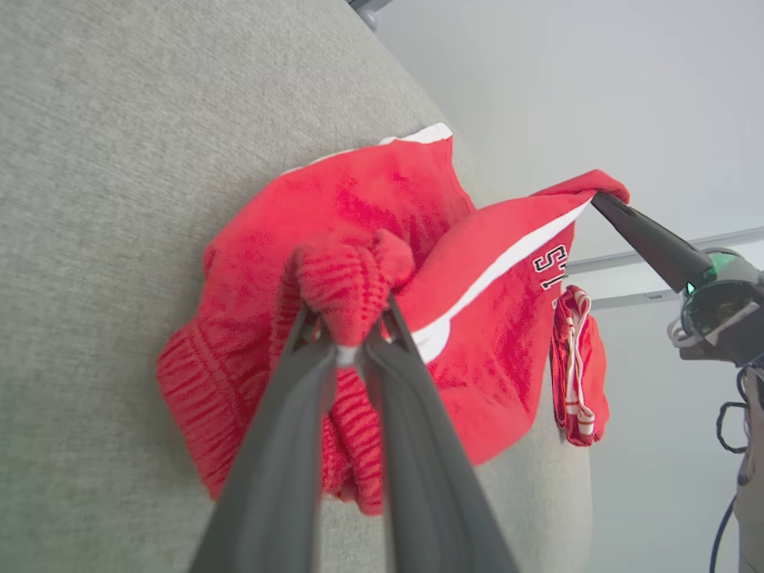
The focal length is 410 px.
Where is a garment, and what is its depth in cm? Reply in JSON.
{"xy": [577, 350], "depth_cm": 46.2}
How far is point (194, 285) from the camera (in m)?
0.144
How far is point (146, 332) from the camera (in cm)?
12.9
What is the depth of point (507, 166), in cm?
86.7
